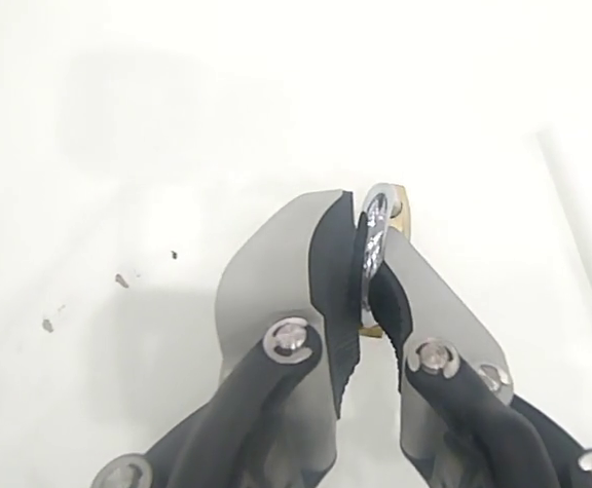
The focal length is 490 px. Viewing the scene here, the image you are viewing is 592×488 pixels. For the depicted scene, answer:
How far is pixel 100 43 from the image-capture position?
0.17 metres

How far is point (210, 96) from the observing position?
0.17 meters

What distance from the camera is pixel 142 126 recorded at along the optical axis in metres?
0.17

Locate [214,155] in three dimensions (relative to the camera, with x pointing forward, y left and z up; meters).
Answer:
(0.171, 0.027, 0.030)

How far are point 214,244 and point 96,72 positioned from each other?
6.8 centimetres

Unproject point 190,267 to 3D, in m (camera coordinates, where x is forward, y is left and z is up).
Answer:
(0.166, 0.033, -0.008)

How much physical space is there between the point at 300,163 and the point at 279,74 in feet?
0.11

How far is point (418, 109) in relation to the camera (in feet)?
0.59

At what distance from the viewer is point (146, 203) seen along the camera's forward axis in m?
0.17

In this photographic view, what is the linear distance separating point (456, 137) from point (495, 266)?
5.2 centimetres

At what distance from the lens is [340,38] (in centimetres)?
18.2

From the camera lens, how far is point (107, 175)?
0.547ft

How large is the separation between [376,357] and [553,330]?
0.07 metres

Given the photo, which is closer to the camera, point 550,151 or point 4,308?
point 4,308

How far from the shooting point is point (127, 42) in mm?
173
